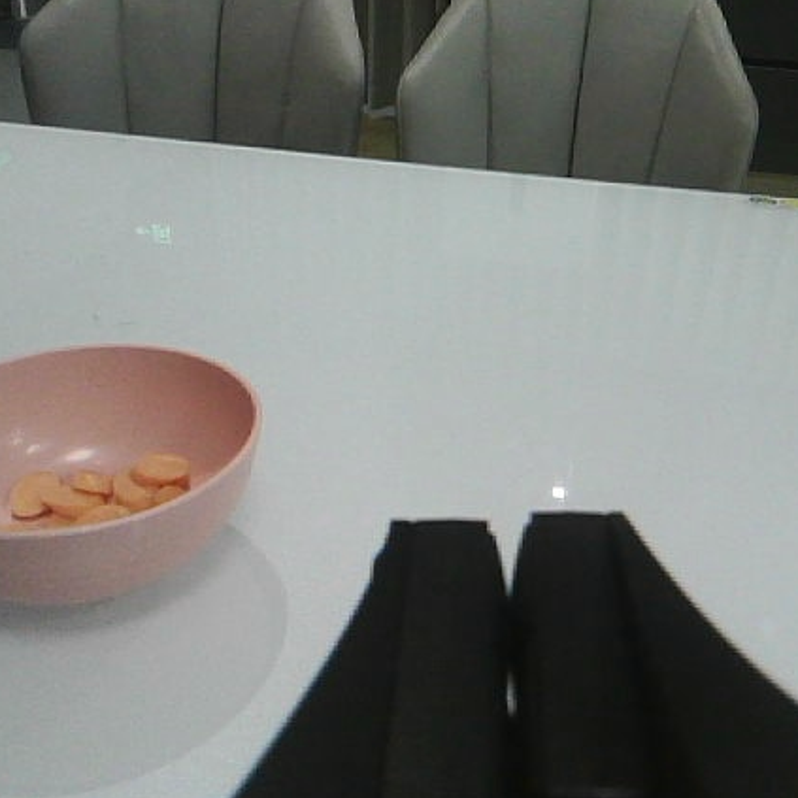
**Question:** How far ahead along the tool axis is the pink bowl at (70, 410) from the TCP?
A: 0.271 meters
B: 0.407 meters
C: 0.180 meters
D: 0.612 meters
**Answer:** A

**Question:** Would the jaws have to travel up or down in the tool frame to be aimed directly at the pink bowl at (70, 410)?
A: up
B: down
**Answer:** B

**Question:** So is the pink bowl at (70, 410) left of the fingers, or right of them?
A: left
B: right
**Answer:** A

